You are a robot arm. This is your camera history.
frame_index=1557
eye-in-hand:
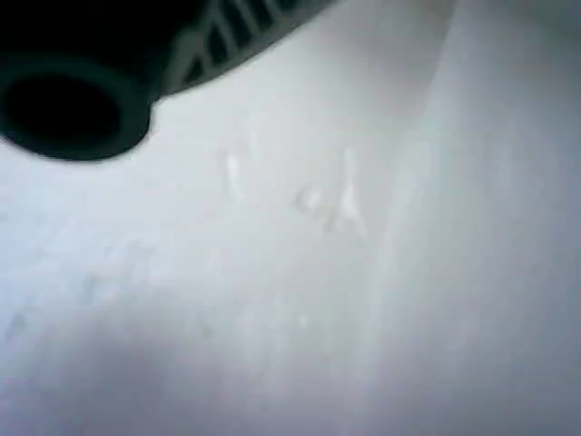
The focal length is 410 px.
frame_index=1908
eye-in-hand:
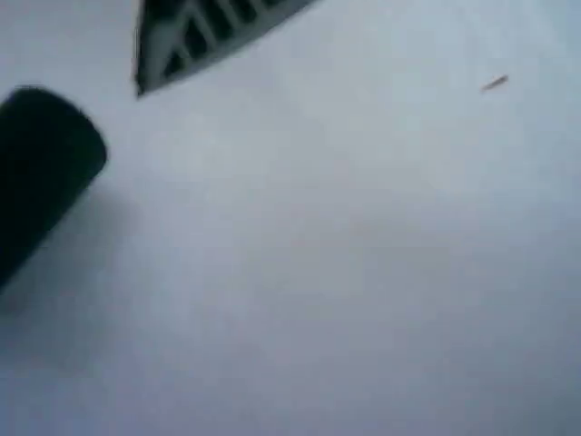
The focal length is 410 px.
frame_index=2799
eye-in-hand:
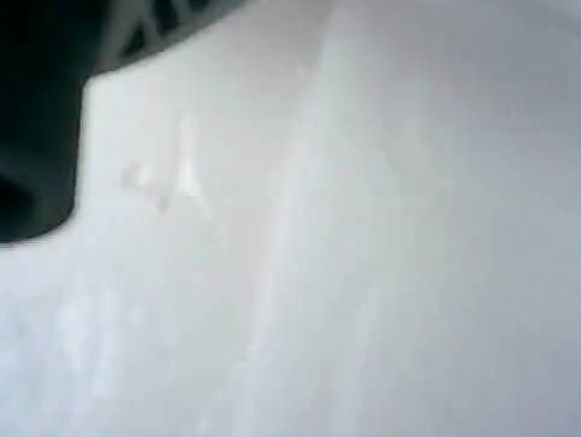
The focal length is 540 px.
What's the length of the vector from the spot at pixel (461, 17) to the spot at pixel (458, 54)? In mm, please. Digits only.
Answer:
12
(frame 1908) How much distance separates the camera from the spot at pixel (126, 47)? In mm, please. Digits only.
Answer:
148
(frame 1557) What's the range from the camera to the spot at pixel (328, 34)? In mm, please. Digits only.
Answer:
167
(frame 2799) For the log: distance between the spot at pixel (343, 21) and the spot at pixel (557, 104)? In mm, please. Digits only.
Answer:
83
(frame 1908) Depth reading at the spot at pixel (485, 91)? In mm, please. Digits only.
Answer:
151
